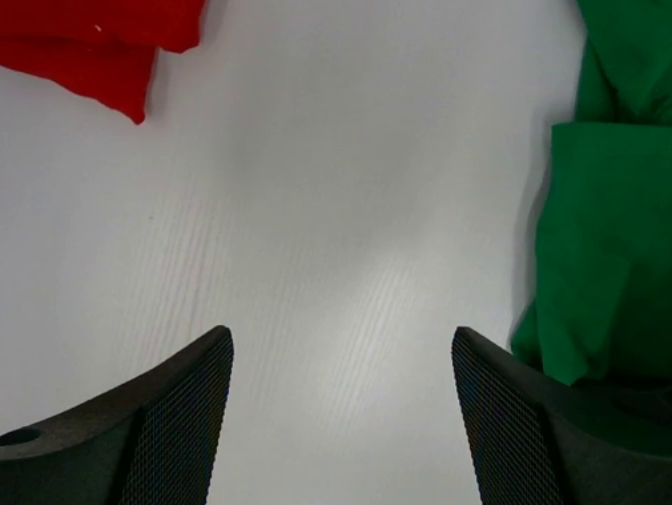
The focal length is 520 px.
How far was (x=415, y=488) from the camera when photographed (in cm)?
40.6

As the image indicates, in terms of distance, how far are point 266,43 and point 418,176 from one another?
0.452ft

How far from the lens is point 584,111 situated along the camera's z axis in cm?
35.1

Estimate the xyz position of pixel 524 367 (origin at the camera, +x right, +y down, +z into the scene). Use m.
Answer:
(0.042, 0.025, 0.112)

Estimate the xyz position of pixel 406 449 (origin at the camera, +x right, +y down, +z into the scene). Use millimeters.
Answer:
(56, 155, 401)

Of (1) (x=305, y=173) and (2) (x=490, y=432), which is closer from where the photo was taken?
(2) (x=490, y=432)

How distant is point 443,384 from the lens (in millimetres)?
391

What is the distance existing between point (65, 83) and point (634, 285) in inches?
16.17

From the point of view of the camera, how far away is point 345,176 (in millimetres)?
374

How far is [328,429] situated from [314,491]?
55 mm

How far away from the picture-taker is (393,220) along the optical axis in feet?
1.233

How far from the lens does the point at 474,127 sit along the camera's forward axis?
0.363 meters

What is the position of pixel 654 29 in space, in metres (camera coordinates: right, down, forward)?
(0.206, -0.144, 0.336)

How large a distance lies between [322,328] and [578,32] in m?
0.270

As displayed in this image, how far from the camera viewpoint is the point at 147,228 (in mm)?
389

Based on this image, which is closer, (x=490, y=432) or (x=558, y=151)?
(x=490, y=432)

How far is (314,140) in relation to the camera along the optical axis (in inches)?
14.63

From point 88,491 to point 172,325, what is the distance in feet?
1.130

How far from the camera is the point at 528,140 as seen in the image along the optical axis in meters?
0.362

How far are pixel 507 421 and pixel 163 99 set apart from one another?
34.4 centimetres
